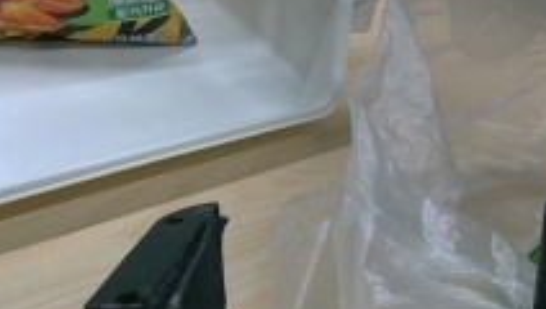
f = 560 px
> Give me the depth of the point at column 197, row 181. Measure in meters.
Relative to the camera, the point at column 197, row 181 sits at a depth of 0.28 meters.
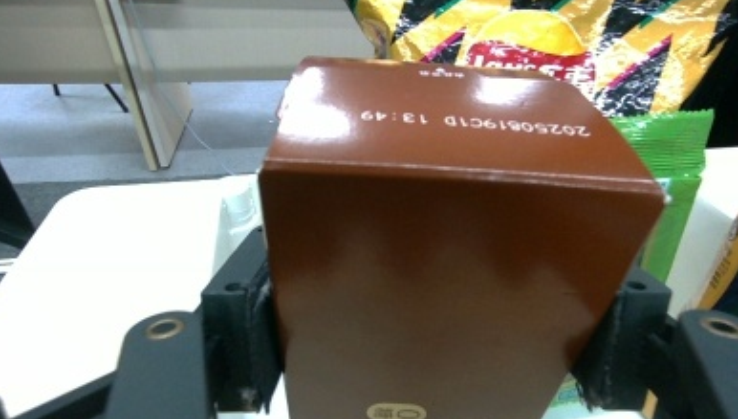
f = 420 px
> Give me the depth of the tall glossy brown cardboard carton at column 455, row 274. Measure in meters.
Relative to the camera, the tall glossy brown cardboard carton at column 455, row 274 sits at a depth of 0.06 meters.
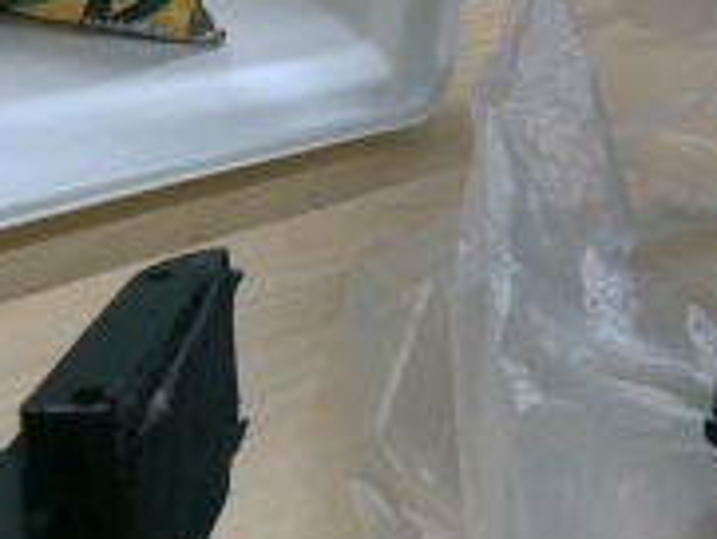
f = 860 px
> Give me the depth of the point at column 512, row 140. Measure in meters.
Relative to the camera, the point at column 512, row 140 sits at a depth of 0.16 meters.
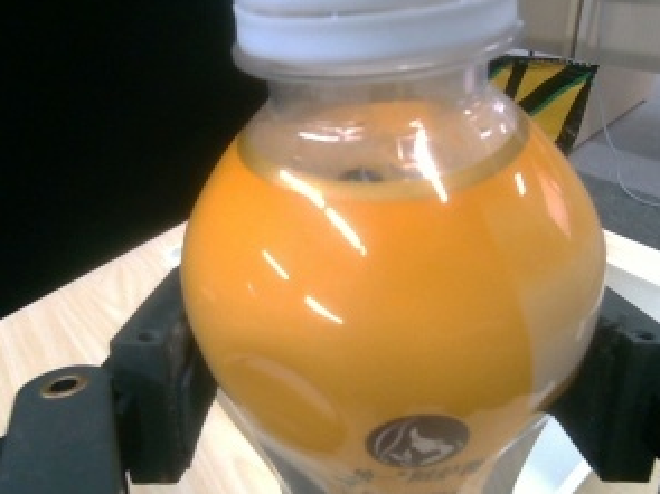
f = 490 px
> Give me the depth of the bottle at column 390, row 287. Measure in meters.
Relative to the camera, the bottle at column 390, row 287 sits at a depth of 0.06 meters.
